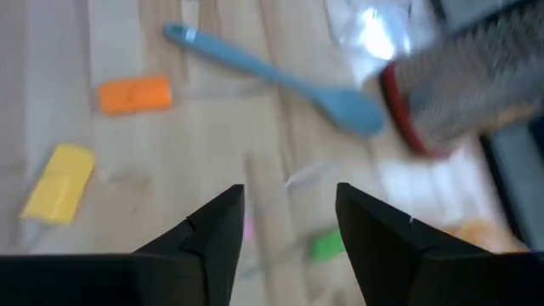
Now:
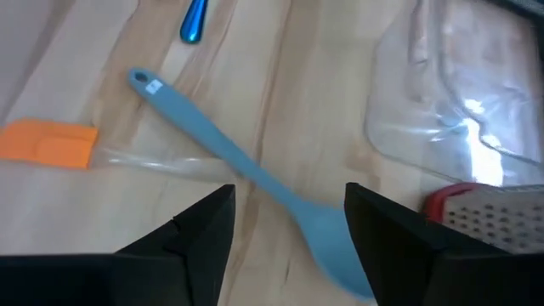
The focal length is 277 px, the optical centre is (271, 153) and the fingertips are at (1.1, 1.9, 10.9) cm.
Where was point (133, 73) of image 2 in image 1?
[169, 27]
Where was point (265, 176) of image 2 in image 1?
[283, 73]
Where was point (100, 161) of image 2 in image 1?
[176, 98]
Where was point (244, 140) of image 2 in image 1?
[260, 52]
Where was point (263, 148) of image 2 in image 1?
[274, 57]
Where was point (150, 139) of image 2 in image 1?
[201, 74]
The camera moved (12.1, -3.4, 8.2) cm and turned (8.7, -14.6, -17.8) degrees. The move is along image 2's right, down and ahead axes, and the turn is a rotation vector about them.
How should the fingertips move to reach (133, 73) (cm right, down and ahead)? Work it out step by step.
In image 1: (169, 27)
Lens distortion: small
Without the rotation = (169, 27) rotated by (-8.7, 14.6, 17.8) degrees = (279, 66)
Shift in x = 279 − 133 = 146 px
Pixels from centre = 279 − 271 = 8 px
Depth = (focal length × move right − pixels from centre × move ahead) / shift = (277 × 12.1 − 8 × 8.2) / 146 = (3351.7 − 65.6) / 146 = 3286.1 / 146 = 22.5 cm
Right of the camera ≈ -11.4 cm
Down from the camera ≈ -6.6 cm
From the fingertips = (right, down, depth) − fingertips = (-11.4, -6.6, 22.5) − (1.1, 1.9, 10.9) = (-12.5, -8.5, 11.6) cm
Would the fingertips close on that exact spot? no
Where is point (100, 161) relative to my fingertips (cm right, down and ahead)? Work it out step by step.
In image 1: (176, 98)
Lens distortion: small
Without the rotation = (176, 98) rotated by (-8.7, 14.6, 17.8) degrees = (264, 128)
Shift in x = 264 − 100 = 164 px
Pixels from centre = 264 − 271 = -7 px
Depth = (focal length × move right − pixels from centre × move ahead) / shift = (277 × 12.1 − (-7) × 8.2) / 164 = (3351.7 − (-57.4)) / 164 = 3409.1 / 164 = 20.8 cm
Right of the camera ≈ -13.0 cm
Down from the camera ≈ 0.6 cm
From the fingertips = (right, down, depth) − fingertips = (-13.0, 0.6, 20.8) − (1.1, 1.9, 10.9) = (-14.1, -1.3, 9.9) cm
Would the fingertips close on that exact spot? no
